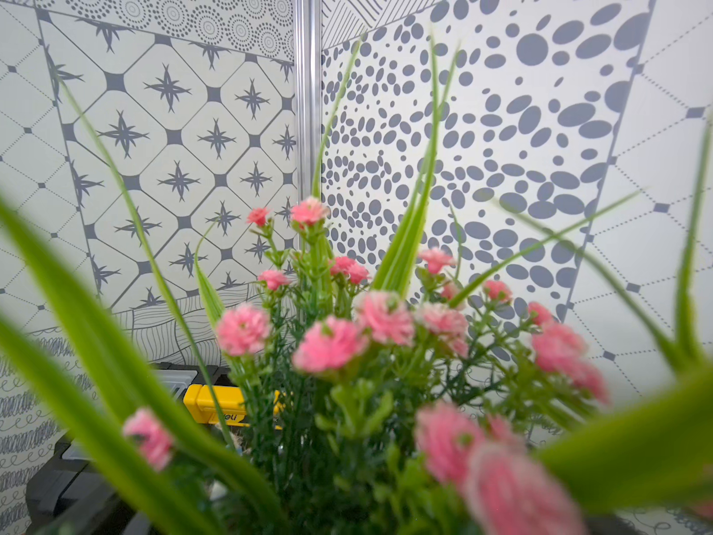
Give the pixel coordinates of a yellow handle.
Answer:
(226, 402)

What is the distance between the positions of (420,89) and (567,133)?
0.521 feet

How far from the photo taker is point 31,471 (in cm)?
37.5

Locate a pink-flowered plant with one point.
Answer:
[328,345]

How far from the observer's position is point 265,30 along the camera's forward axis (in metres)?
0.425

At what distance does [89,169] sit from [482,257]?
0.470 meters

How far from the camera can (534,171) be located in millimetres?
278

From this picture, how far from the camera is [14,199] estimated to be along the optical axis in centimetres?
29.8

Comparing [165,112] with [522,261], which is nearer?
[522,261]

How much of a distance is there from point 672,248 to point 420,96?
9.95 inches

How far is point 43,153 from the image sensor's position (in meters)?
0.304

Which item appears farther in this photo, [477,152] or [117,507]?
[477,152]

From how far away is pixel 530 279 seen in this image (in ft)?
0.974

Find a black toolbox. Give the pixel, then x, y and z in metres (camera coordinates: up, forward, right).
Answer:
(57,488), at (-0.196, 0.260, -0.284)

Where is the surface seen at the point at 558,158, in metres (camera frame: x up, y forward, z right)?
(0.085, 0.264, 0.165)

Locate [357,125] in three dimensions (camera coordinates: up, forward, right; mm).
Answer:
(191, 431, -1)

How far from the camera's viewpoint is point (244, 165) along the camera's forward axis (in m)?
0.458

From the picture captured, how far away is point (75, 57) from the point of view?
301 millimetres

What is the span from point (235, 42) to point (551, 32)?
0.379m

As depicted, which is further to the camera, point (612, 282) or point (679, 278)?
point (612, 282)
